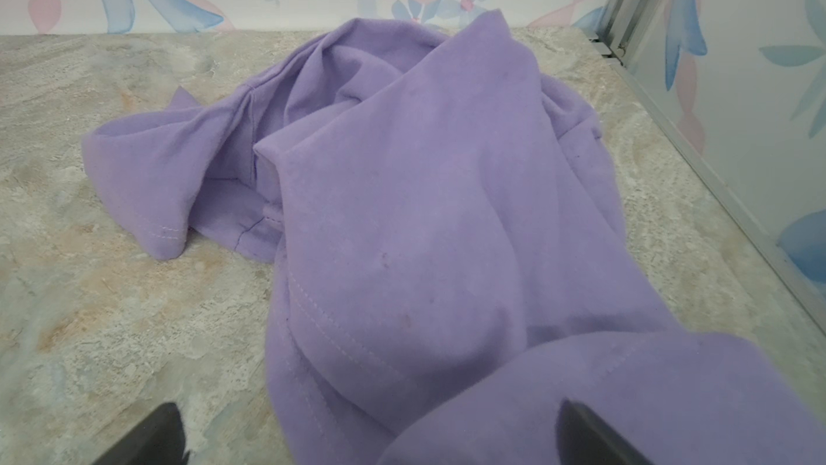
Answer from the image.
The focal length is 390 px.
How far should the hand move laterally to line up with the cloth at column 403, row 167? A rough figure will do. My estimate is 17 mm to the right.
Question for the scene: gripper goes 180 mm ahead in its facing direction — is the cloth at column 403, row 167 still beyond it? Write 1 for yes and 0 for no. 0
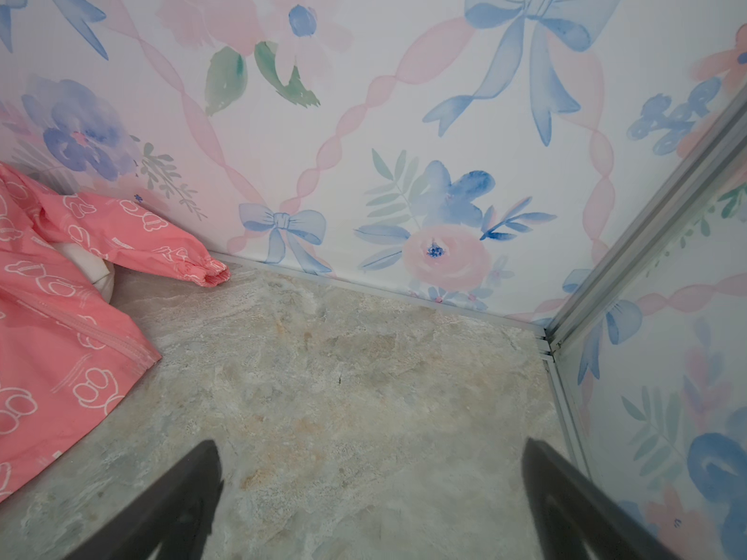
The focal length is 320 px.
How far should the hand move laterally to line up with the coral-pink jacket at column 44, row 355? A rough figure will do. My estimate is 356 mm to the left.
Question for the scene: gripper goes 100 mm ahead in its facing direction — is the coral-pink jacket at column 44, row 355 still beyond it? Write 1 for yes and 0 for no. 1
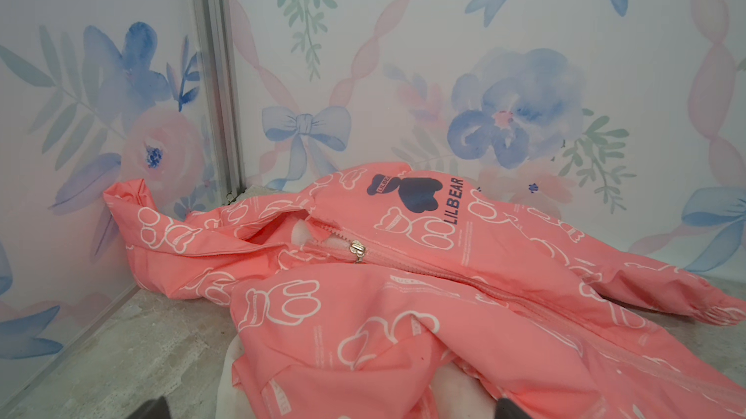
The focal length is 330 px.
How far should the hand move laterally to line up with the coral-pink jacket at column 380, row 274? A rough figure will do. My estimate is 35 mm to the right.
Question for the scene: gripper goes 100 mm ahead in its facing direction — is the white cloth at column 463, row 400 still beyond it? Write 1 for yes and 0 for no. 0
